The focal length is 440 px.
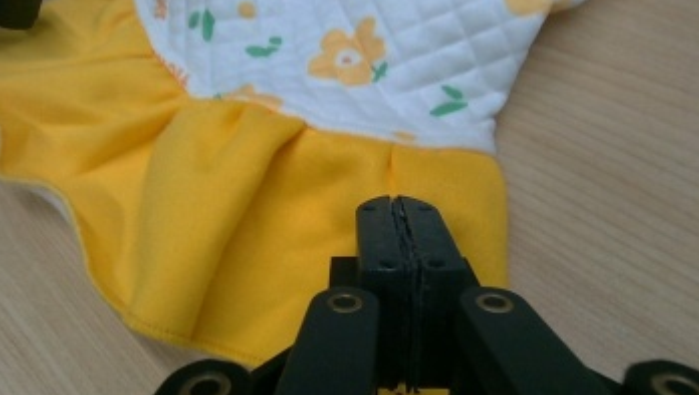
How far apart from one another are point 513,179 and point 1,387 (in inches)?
6.58

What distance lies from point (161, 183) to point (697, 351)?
14.8 cm

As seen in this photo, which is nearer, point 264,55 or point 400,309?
point 400,309

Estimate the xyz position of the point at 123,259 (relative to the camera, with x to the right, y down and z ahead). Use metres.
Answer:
(-0.064, 0.018, 0.125)

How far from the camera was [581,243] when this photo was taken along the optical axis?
4.98 inches

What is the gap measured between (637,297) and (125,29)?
0.221 m

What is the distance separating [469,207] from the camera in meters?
0.114

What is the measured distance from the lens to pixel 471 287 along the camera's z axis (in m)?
0.077

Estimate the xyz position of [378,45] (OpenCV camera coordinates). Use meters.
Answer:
(0.011, -0.057, 0.164)

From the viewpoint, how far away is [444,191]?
118 millimetres

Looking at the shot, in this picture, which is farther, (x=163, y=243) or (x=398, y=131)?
(x=398, y=131)

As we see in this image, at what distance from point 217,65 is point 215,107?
35mm

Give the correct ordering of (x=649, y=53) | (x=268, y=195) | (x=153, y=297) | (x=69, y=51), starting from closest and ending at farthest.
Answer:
(x=153, y=297)
(x=268, y=195)
(x=649, y=53)
(x=69, y=51)

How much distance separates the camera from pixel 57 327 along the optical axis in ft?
0.444

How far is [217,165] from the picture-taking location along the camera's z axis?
122 mm

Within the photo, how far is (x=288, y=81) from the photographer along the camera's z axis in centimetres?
16.3

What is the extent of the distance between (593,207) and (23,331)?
181mm

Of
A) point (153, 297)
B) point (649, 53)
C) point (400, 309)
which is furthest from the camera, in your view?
point (649, 53)

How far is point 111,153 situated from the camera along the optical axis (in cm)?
15.9

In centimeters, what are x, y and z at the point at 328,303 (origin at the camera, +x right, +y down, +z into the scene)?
(-0.3, 1.7, 7.0)

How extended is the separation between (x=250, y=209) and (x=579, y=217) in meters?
0.099

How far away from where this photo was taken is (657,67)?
15.7 centimetres

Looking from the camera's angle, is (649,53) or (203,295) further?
(649,53)
